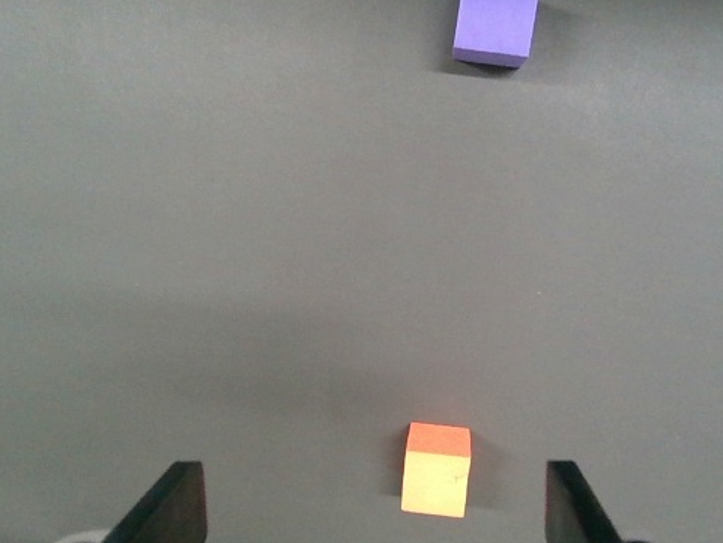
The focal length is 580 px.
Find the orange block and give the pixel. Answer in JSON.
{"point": [436, 470]}
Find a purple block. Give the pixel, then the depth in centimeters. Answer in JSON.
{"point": [496, 17], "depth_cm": 45.9}
